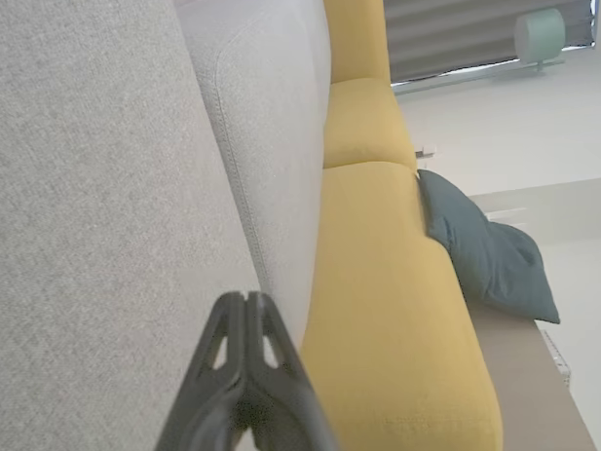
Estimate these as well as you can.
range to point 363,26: 269 centimeters
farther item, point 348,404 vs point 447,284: point 447,284
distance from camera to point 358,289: 108 centimeters
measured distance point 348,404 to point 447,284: 43 centimeters
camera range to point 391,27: 359 centimeters
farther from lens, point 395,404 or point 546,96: point 546,96
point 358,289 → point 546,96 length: 238 centimeters
